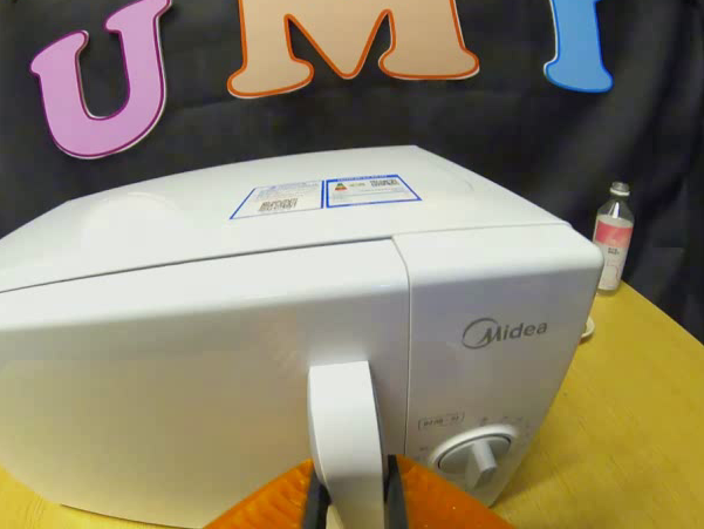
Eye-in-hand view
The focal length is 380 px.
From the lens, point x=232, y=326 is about 108 millimeters away.
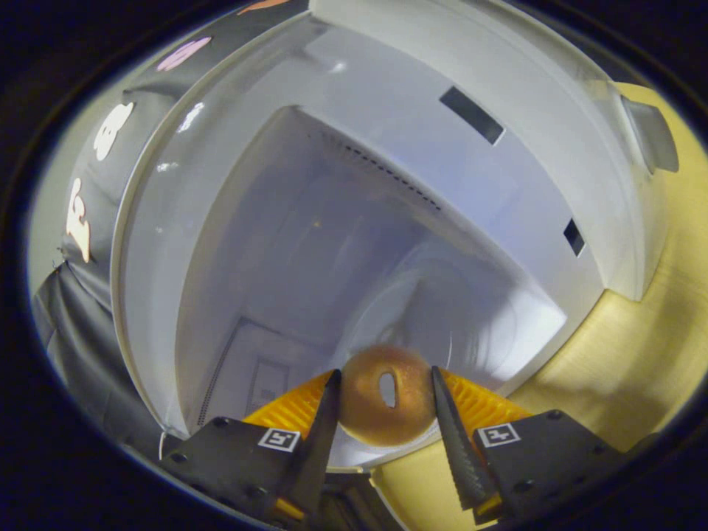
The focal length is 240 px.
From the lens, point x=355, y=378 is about 112 millimeters away.
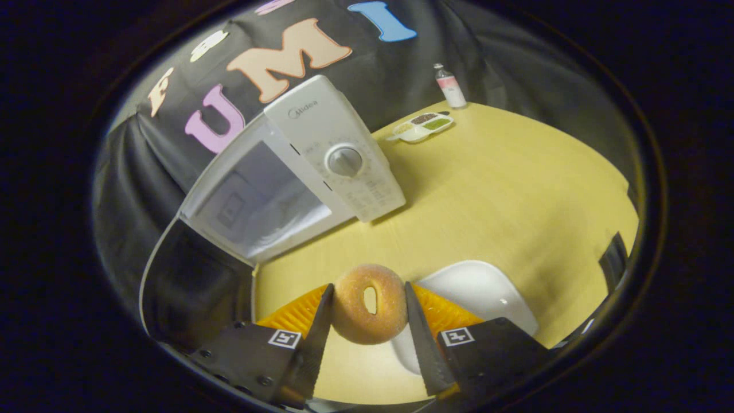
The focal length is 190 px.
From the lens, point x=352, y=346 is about 170 millimeters away.
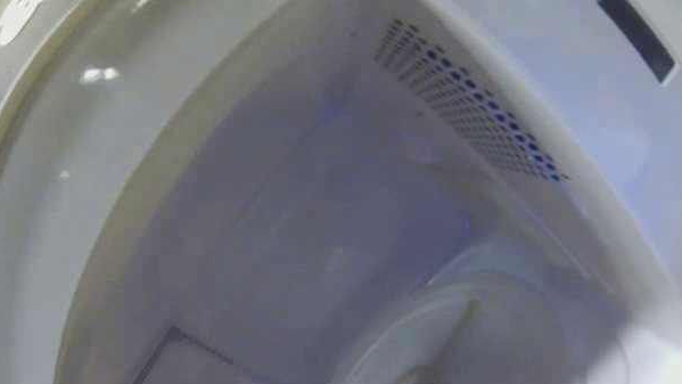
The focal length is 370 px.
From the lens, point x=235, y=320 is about 233 millimeters away.
